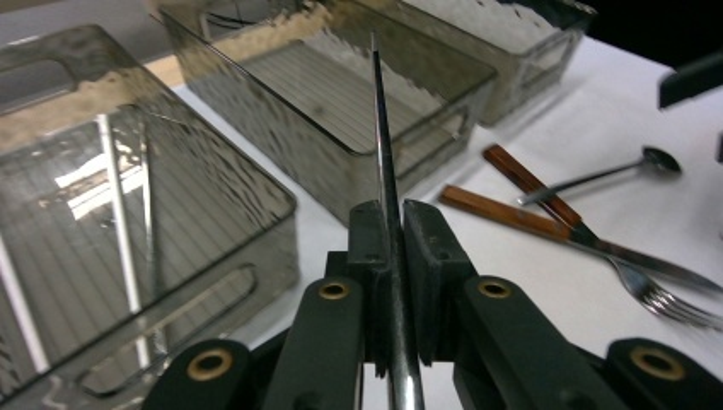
Q: How far does the camera sit from the point at column 132, row 67? I need it in millimetres. Leave out the unit.
A: 280
Q: Depth of the point at column 428, row 351 from the viewer? I need it in millimetres. Leave out the unit.
A: 76
Q: what's the real distance the point at column 522, row 209 to the point at column 630, row 159
I need it in millimetres. Leave out the unit.
A: 141
Q: Measure the straight-line distance from the point at column 132, row 67 to the point at column 125, row 140. I need it in millimetres. Leave out the unit.
A: 68
